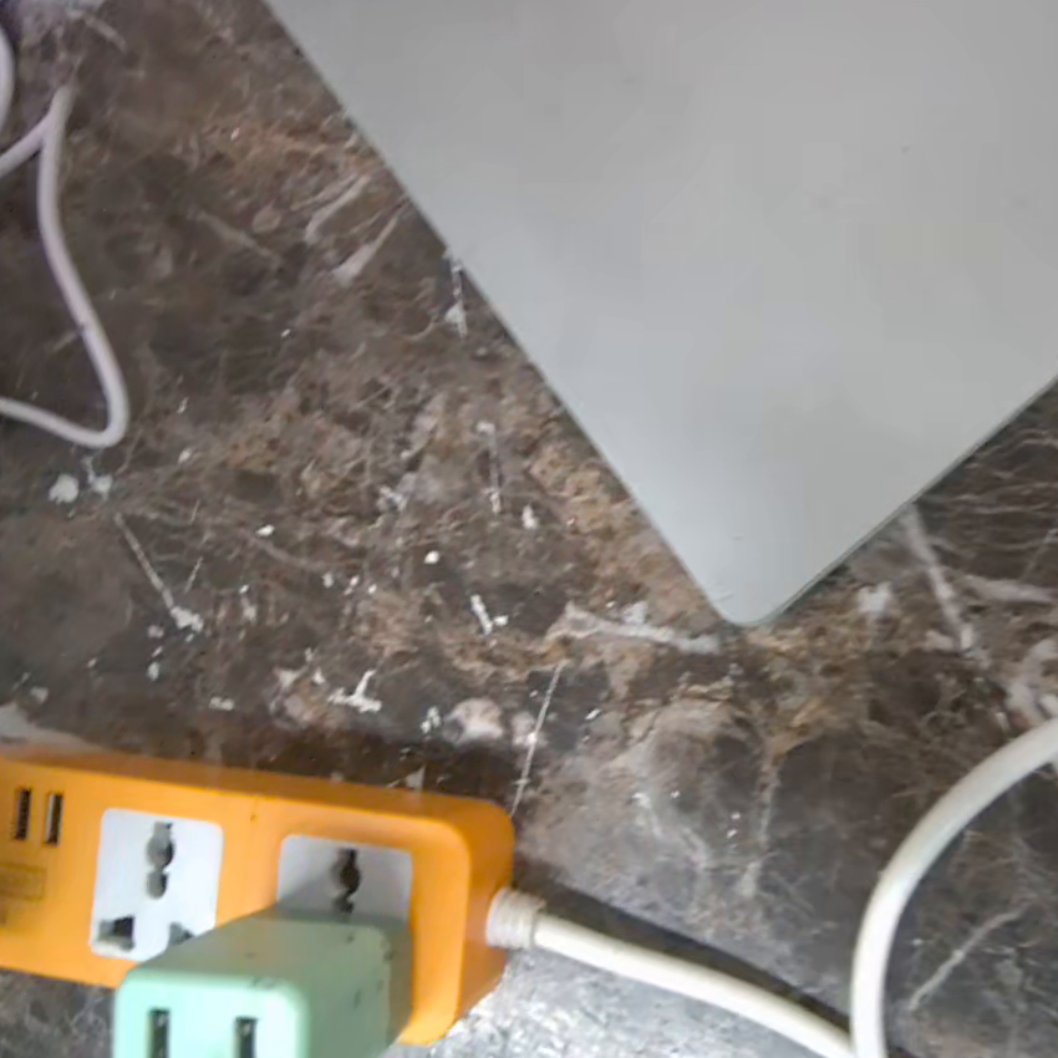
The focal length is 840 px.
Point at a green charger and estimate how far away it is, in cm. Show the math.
Pixel: (265, 1011)
Endpoints: (113, 1007), (399, 1033)
Span in the image = sqrt((399 - 113)**2 + (1033 - 1007)**2) = 287 px
Real span ~ 5.5 cm
Distance from the camera = focal length * real span / span in the image = 840 * 5.5 / 287 = 16.1 cm
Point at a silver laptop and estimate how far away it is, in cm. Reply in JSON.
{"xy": [813, 161], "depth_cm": 20.6}
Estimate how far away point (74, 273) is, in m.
0.244
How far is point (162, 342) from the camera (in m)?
0.250
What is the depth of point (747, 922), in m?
0.213
